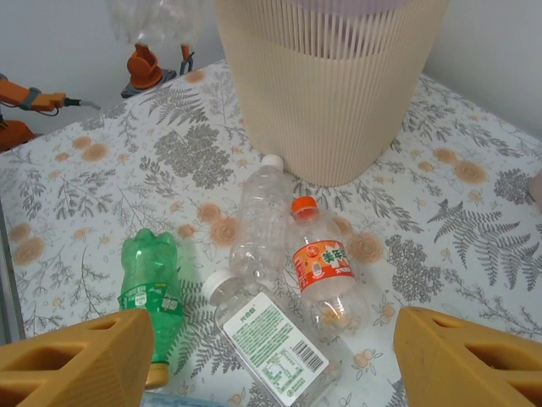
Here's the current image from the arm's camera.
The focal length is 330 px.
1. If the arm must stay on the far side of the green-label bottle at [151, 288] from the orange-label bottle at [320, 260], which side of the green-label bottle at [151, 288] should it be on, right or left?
left
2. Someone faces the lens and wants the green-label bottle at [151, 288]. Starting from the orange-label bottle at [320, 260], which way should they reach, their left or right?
right
